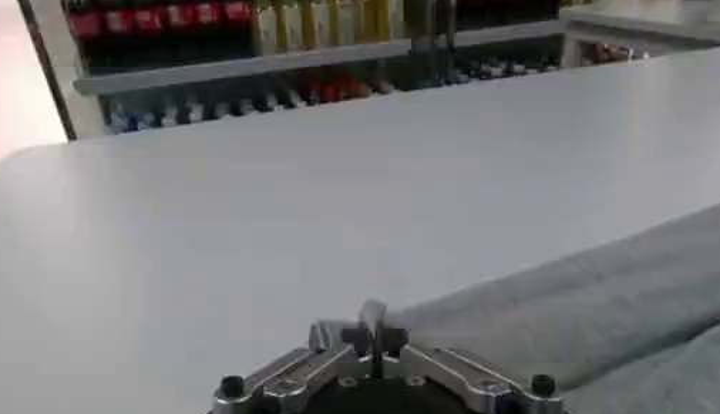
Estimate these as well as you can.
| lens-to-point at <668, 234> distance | 293 millimeters. |
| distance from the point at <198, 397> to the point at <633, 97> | 568 millimeters. |
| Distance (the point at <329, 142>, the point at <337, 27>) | 923 millimeters. |
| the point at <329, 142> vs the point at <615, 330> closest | The point at <615, 330>. |
